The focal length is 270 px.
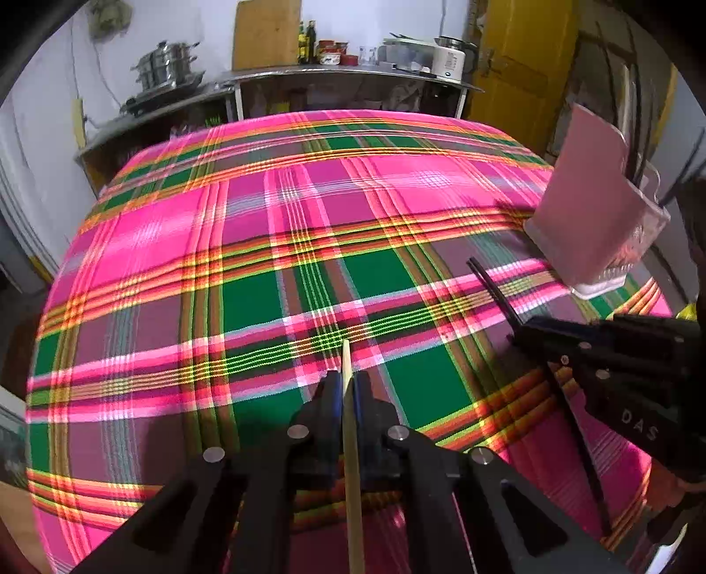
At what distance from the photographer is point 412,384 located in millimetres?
130

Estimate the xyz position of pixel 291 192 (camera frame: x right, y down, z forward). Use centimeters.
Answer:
(-5.0, -9.9, 21.3)

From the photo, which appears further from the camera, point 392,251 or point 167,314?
point 392,251

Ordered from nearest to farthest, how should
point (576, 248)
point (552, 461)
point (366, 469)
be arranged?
point (366, 469), point (552, 461), point (576, 248)

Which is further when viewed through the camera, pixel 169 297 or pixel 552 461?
pixel 169 297

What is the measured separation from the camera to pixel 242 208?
7.83 inches

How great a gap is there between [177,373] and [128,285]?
0.09 m

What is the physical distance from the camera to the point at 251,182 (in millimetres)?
221

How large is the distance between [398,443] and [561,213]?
23.2cm

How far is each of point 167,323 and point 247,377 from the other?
0.212 feet

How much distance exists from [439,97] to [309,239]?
160.5 cm

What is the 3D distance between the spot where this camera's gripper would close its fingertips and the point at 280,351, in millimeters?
38

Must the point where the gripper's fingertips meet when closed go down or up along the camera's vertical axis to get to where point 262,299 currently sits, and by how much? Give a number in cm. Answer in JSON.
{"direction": "up", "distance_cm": 4.0}

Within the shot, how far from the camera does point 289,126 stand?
1.061ft

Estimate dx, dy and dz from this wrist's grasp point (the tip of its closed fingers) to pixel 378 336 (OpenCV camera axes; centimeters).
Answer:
(1.6, -2.0, 1.3)

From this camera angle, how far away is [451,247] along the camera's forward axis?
0.19m

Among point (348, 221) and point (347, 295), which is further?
point (348, 221)

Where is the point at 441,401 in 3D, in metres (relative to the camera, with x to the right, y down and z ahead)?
(0.046, 0.046, 0.126)

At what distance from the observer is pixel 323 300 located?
15.4 centimetres

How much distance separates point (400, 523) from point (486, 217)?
0.781ft

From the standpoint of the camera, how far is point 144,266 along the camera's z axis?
16.0cm

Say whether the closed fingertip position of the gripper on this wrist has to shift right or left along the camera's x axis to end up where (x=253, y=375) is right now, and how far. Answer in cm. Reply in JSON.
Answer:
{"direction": "left", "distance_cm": 4.8}

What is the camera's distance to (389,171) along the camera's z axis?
24.2 cm

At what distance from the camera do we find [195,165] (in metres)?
0.25

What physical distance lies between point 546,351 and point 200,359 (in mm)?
189

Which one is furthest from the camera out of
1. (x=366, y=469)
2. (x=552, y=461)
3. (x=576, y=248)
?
(x=576, y=248)

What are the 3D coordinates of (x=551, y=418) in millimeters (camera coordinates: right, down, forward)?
(120, 65, 119)
